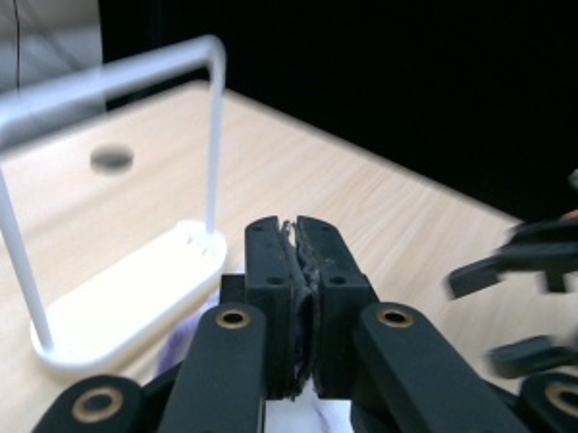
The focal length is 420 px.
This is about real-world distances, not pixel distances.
Question: What's the length of the vector from pixel (131, 99) to pixel (135, 179)?
Answer: ~114 cm

Question: Depth of pixel (31, 135) from the viewer?
Answer: Roughly 148 cm from the viewpoint.

Question: Pixel (201, 258) is it farther from camera than pixel (153, 49)? Reply YES or NO.
Answer: NO

Question: distance from camera to pixel (268, 176)?
Answer: The camera is 48 cm from pixel (268, 176).

